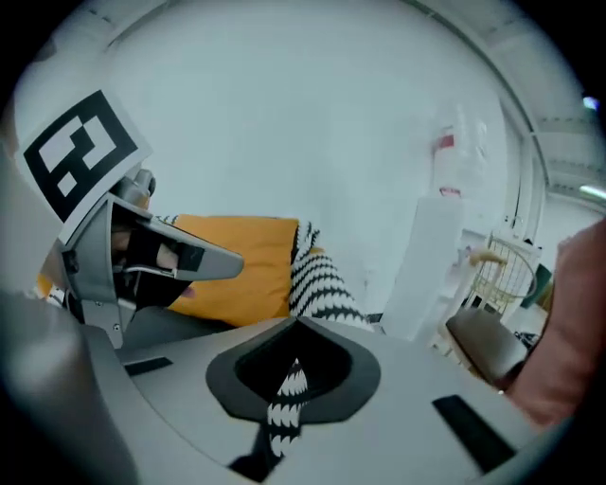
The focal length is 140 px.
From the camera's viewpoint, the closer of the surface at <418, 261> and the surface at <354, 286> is the surface at <418, 261>.
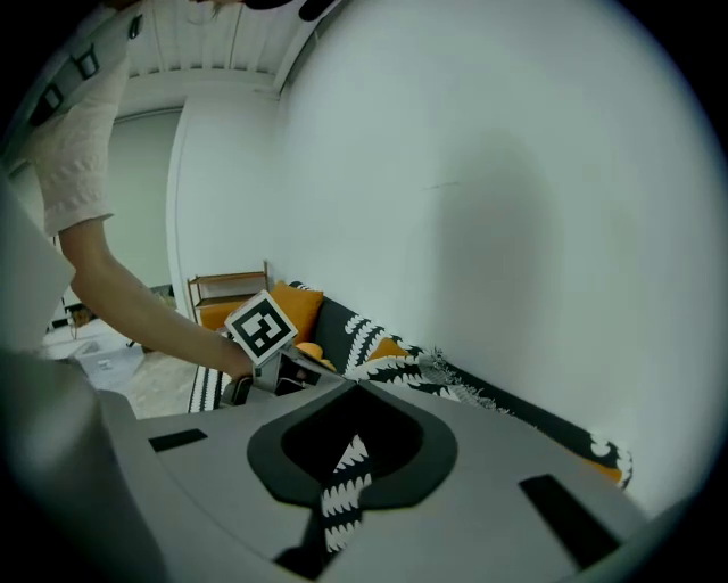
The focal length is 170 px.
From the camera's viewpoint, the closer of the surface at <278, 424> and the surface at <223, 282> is the surface at <278, 424>.
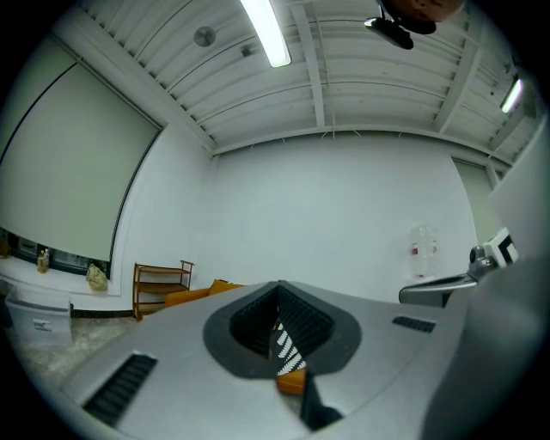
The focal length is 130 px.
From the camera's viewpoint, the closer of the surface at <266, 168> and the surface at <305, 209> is the surface at <305, 209>.
